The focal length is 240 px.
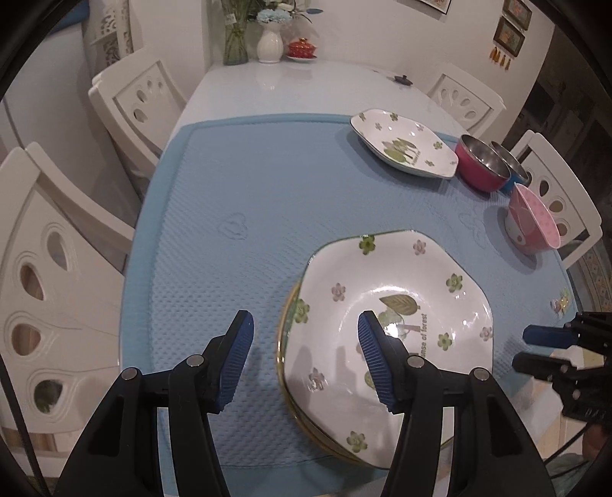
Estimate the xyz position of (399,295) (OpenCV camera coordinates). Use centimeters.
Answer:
(8.5, 3.6, 19.4)

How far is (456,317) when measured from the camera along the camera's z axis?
0.579 ft

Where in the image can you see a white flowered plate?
[397,305]

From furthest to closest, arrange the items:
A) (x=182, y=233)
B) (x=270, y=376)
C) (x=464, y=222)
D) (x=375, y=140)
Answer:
1. (x=375, y=140)
2. (x=464, y=222)
3. (x=182, y=233)
4. (x=270, y=376)

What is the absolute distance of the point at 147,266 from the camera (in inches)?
7.57

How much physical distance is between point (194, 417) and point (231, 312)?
0.139 metres

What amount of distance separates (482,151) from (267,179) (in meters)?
0.406

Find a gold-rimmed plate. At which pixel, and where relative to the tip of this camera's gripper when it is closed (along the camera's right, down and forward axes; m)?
(282, 340), offset (-0.013, 0.020, 0.012)

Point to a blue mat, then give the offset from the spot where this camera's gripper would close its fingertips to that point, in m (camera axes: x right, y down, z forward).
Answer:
[267, 198], offset (-0.040, -0.096, 0.122)

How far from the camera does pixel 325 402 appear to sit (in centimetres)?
13.2

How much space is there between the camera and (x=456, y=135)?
468 millimetres

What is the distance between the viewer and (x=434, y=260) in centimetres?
18.8

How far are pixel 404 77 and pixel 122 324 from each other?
3.463ft

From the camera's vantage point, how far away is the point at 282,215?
9.58 inches

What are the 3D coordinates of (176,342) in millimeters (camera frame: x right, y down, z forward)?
(-104, 72, 163)

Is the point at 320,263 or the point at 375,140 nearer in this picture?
the point at 320,263

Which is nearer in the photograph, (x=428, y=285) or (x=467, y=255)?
(x=428, y=285)

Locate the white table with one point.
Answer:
(306, 88)

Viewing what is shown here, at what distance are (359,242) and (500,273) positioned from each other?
0.238 metres

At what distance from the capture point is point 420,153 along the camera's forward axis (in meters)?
0.344

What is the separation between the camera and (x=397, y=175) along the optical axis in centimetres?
30.4
